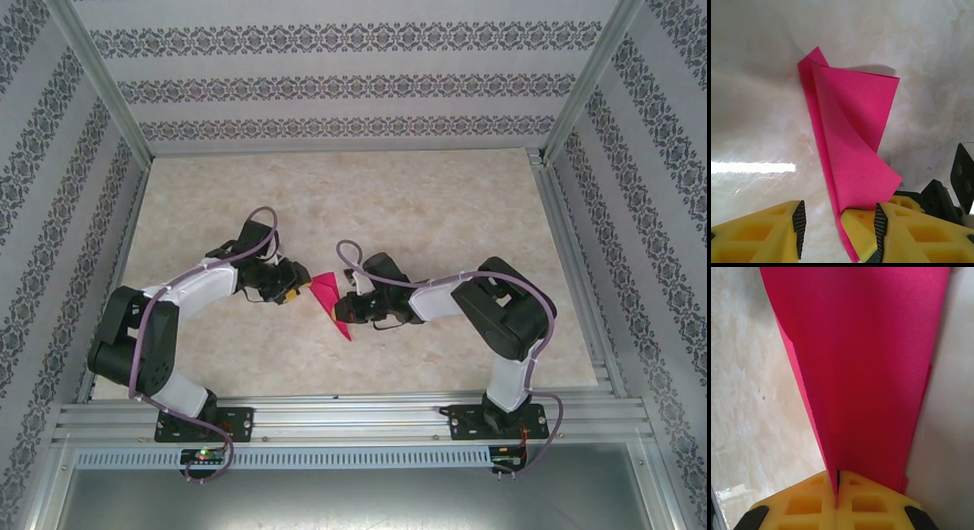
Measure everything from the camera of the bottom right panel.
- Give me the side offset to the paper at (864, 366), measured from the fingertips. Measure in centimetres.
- right: 1.0 cm
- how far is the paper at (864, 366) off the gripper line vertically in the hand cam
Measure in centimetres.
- up: 4.9 cm
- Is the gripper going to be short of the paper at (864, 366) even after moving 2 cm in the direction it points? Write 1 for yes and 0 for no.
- 0
